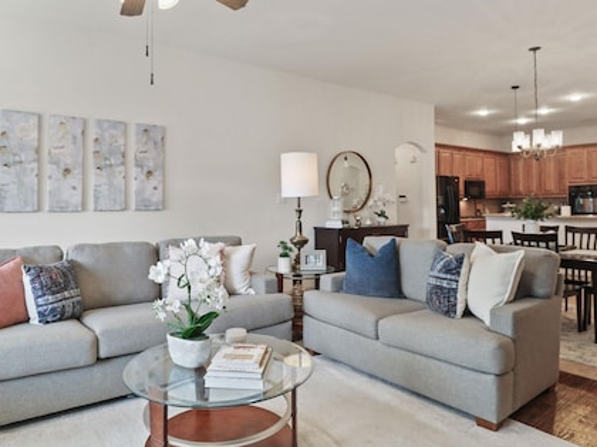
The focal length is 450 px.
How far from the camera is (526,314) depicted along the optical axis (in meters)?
2.58

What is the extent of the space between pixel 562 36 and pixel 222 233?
3.80 metres

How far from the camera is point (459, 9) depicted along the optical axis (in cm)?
365

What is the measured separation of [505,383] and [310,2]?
291 cm

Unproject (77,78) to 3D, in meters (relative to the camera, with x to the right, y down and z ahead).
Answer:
(-1.98, -1.30, 3.87)

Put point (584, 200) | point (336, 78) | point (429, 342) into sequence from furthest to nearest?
point (584, 200) → point (336, 78) → point (429, 342)

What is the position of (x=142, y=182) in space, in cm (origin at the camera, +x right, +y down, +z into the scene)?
(-151, -40, 424)

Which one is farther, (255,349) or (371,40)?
(371,40)

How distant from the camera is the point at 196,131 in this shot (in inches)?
182

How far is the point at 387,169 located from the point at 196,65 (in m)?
3.19

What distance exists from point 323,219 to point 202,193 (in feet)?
5.84

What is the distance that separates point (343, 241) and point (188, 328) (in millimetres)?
3636

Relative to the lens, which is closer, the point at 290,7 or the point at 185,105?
the point at 290,7

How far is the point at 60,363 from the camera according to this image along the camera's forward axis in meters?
2.40

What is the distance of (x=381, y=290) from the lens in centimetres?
343

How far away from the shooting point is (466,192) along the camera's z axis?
899 cm

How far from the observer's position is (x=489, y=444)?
7.48 feet

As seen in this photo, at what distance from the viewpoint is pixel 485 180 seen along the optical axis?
9.53m

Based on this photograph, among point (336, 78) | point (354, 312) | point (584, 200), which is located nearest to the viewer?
point (354, 312)

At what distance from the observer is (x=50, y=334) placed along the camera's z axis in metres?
2.41

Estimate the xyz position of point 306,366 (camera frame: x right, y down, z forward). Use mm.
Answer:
(30, 650, 2062)

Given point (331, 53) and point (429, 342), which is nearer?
point (429, 342)

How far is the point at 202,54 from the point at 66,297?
9.67 feet
